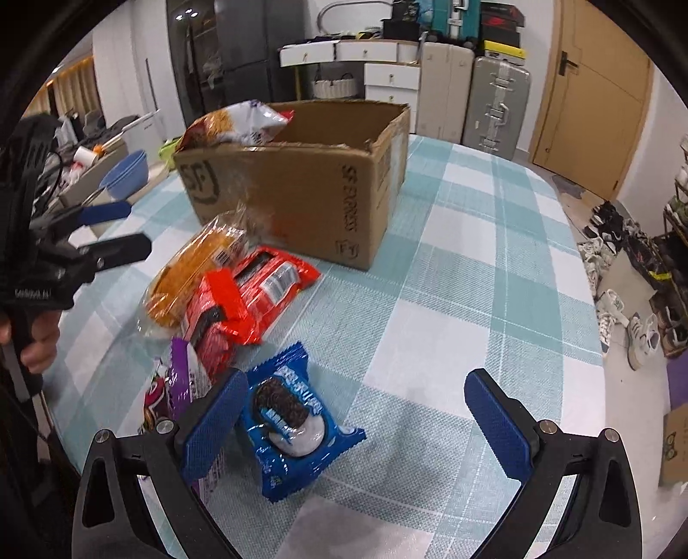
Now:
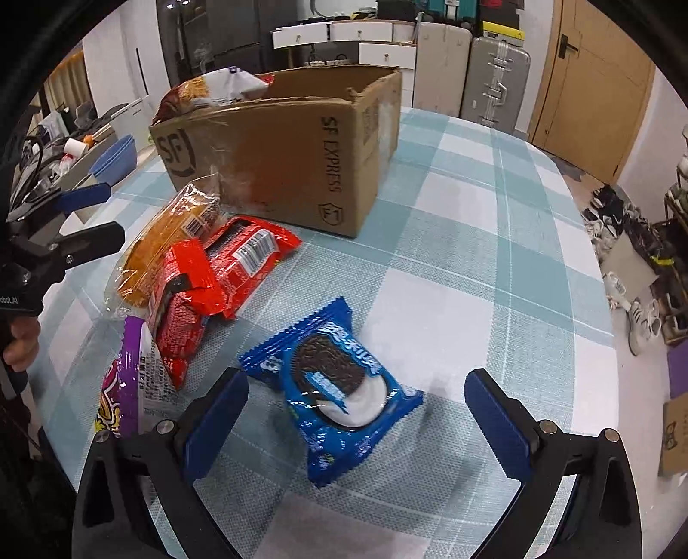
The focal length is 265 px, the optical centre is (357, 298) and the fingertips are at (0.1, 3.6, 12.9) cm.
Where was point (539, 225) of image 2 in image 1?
[535, 254]
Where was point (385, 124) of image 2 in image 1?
[396, 164]
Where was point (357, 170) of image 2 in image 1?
[372, 213]
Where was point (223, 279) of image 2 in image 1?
[252, 307]
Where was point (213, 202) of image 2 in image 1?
[240, 236]
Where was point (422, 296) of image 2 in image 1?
[427, 323]
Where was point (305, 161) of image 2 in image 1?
[326, 202]
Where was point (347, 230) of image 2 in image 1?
[361, 264]
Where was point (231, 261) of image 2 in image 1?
[259, 291]
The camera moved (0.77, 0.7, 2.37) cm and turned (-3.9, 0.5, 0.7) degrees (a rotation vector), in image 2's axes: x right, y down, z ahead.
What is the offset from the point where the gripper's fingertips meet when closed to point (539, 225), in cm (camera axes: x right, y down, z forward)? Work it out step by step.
In image 1: (535, 254)
Lens distortion: too large to triangulate
Depth by eye ~ 21.5 cm
Right of the camera ~ 18.5 cm
Down from the camera ~ -7.4 cm
Offset = (right, down, depth) - fingertips = (18.5, -7.4, 21.5) - (0.1, 3.6, 12.9) = (18.4, -11.0, 8.6) cm
If I closed now, would that point be between the fingertips? no
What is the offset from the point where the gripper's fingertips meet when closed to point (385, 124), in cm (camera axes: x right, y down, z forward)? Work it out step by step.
In image 1: (396, 164)
Lens distortion: too large to triangulate
Depth by eye ~ 17.9 cm
Right of the camera ~ 2.3 cm
Down from the camera ~ -14.0 cm
Offset = (right, down, depth) - fingertips = (2.3, -14.0, 17.9) - (0.1, 3.6, 12.9) = (2.2, -17.6, 5.0) cm
If I closed now, would that point be between the fingertips? no
